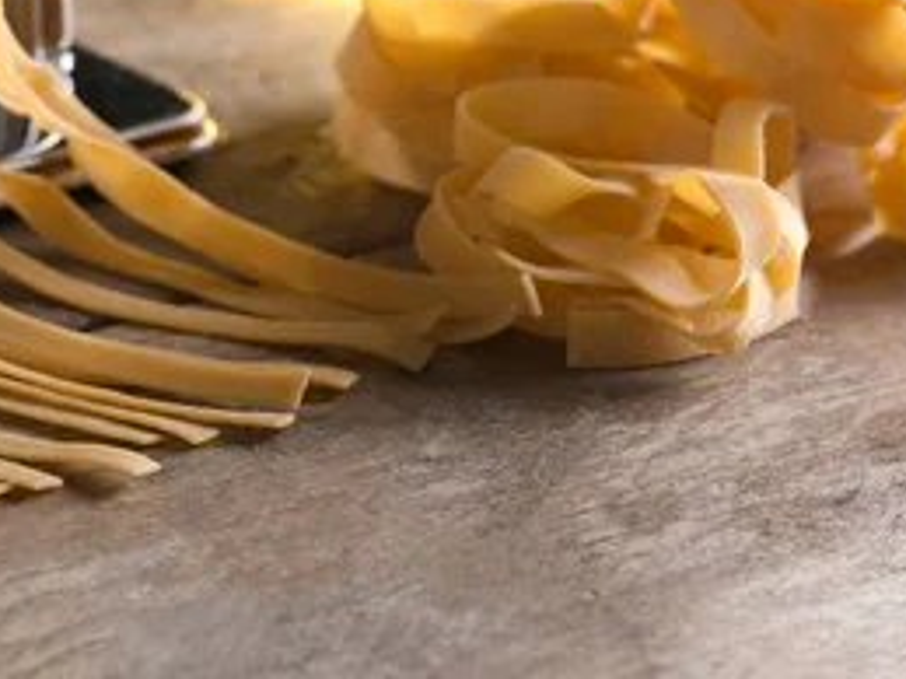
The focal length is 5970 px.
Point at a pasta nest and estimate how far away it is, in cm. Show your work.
Pixel: (624, 218)
Edge pixels: (442, 180), (802, 260)
Apparent size = √((802 - 442)² + (260 - 180)²) = 369 px
Physical size ≈ 6.0 cm
Depth = focal length · physical size / apparent size = 5970 · 6.0 / 369 = 97.1 cm
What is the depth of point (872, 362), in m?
0.964
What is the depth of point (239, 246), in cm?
98.3
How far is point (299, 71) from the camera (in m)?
1.066
